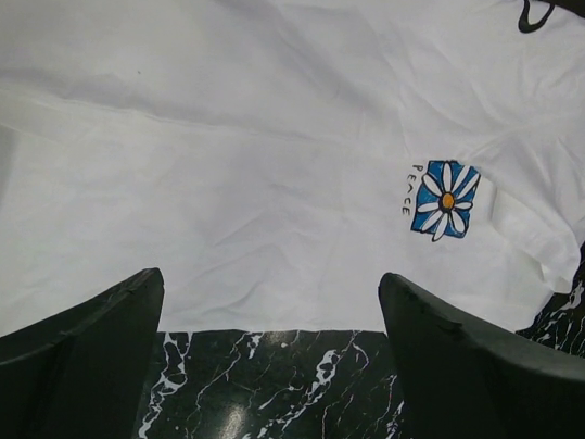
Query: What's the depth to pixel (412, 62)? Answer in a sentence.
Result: I'd estimate 35.6 centimetres.
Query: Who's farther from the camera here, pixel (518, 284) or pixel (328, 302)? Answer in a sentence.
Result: It's pixel (518, 284).
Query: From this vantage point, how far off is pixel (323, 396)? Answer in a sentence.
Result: It's about 46.0 centimetres away.
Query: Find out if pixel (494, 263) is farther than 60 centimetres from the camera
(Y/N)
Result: N.
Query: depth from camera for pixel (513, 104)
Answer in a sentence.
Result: The camera is 40.9 centimetres from pixel (513, 104).
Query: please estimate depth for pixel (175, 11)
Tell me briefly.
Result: Looks like 28.6 centimetres.
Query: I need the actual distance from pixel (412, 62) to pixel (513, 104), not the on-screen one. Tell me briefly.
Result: Just about 12.5 centimetres.
